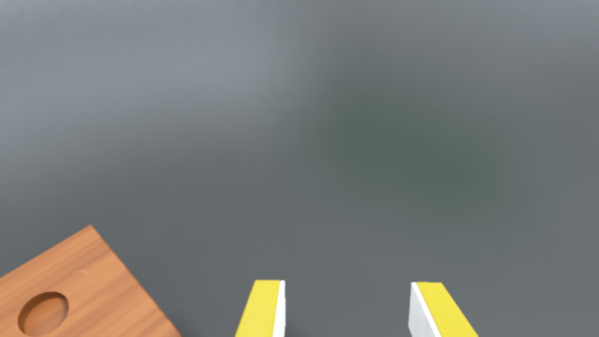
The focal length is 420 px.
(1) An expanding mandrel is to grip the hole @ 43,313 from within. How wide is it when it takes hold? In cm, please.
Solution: about 1.4cm
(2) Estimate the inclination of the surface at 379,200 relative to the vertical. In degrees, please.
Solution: about 90°
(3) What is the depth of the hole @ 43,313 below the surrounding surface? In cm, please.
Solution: about 0.5cm
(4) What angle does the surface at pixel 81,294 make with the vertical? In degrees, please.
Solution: about 90°
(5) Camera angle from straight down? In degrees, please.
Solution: about 42°
